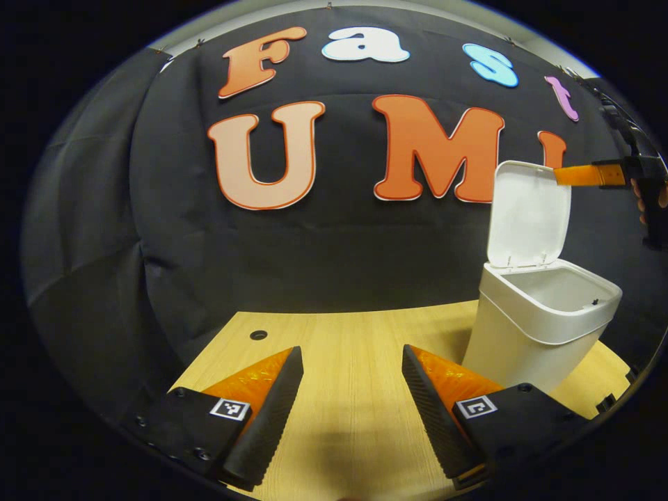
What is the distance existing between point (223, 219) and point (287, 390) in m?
0.536

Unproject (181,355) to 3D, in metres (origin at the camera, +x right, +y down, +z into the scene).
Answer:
(-0.479, 0.359, 0.497)

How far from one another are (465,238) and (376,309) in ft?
1.108

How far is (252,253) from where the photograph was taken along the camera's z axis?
22.02 inches

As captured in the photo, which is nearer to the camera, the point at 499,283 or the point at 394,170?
the point at 499,283

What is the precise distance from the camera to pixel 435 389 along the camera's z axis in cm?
7.8

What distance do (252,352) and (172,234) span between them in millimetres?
405

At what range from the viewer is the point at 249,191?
49.5 centimetres

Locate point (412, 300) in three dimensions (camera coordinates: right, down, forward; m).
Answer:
(0.223, 0.164, 0.595)

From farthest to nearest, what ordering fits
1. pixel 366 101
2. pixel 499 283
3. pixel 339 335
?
pixel 339 335 → pixel 366 101 → pixel 499 283

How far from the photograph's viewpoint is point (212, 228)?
0.539 metres

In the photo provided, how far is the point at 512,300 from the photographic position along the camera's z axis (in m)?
0.198

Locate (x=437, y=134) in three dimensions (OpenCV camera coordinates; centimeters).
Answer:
(23.7, -31.3, 41.7)

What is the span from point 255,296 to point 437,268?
52.3cm

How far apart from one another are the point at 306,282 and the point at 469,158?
559mm

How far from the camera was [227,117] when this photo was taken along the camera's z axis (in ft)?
1.385

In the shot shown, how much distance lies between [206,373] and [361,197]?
59.3 centimetres

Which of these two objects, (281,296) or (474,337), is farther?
(281,296)

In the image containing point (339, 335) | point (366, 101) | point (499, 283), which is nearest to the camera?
point (499, 283)

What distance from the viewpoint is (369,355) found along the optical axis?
1.458ft

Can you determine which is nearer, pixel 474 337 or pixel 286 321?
pixel 474 337

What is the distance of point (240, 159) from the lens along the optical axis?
0.465 m

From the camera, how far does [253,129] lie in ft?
1.434
